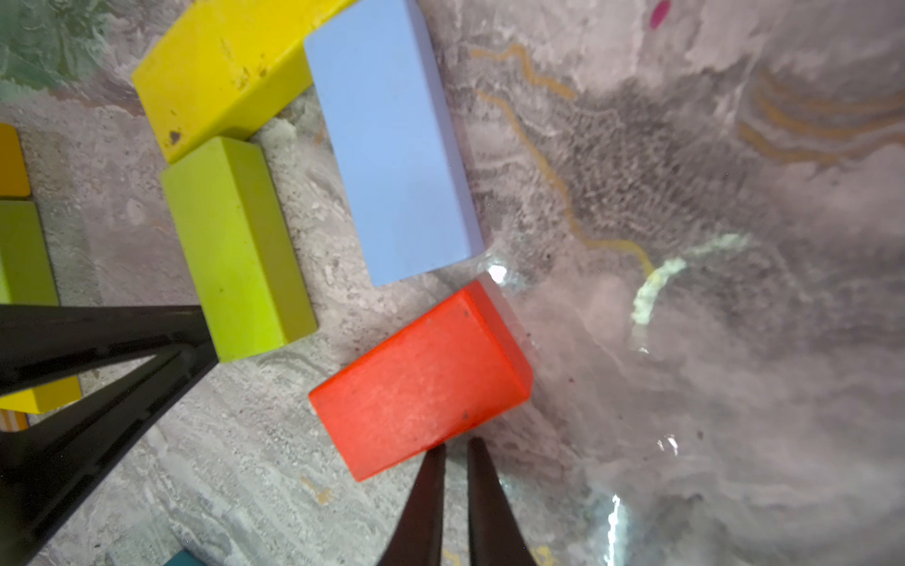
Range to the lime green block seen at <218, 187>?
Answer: Looking through the camera, the lime green block seen at <218, 187> is about 0.094 metres away.
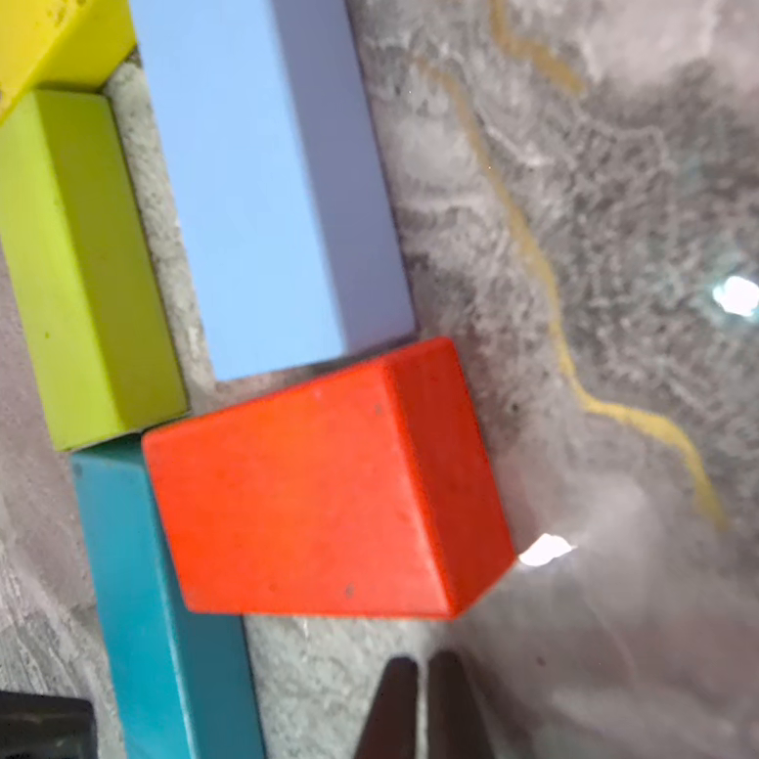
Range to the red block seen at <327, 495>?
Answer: Looking through the camera, the red block seen at <327, 495> is about 0.085 metres away.
